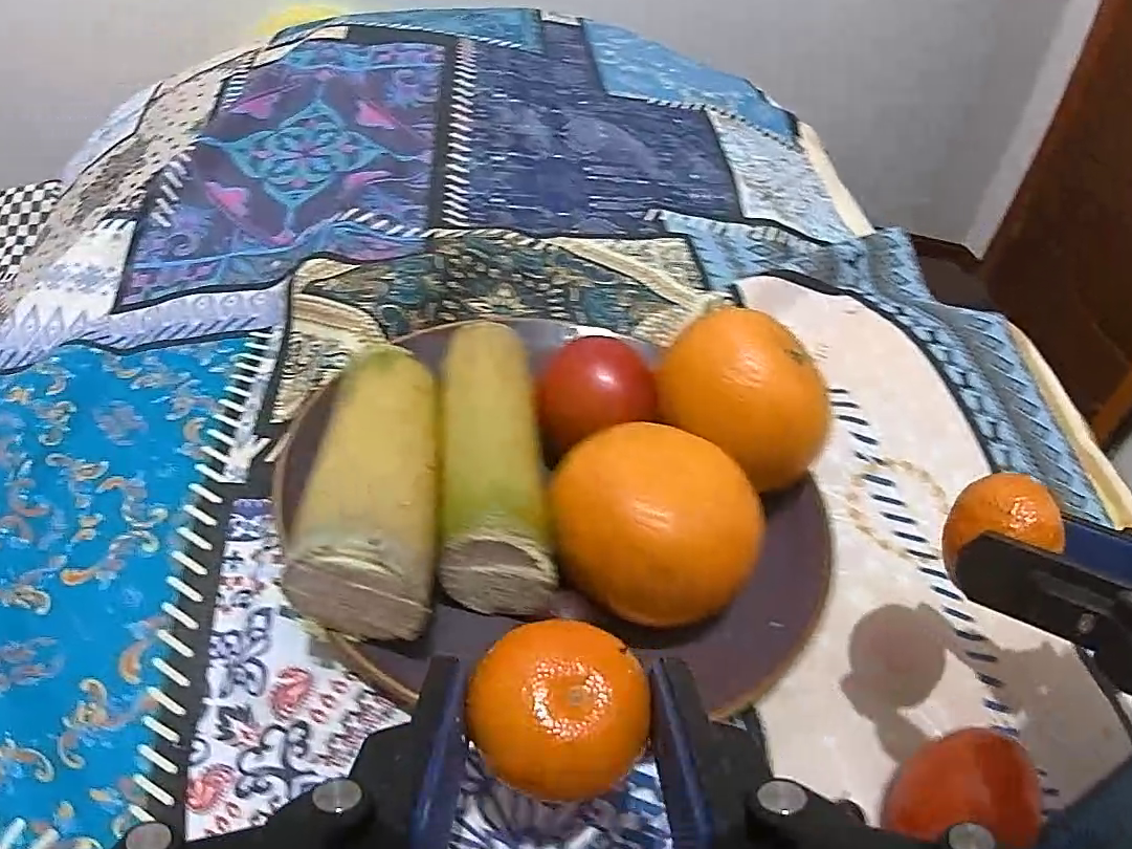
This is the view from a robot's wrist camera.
(1) To widen the gap between the tomato at pixel (971, 775) and the orange at pixel (657, 519), which way in the picture should the tomato at pixel (971, 775) be slid, right or left?
Solution: right
(2) Hit the patchwork cloth at pixel (46, 641) from its right side, as seen in the image: would it move toward the picture's middle?
Solution: no
(3) Should a person facing the camera turn left to look at the tomato at pixel (971, 775)?
Solution: yes
(4) Swinging the camera left or right: which one points it more away from the brown plate at pixel (738, 651)?
Solution: left
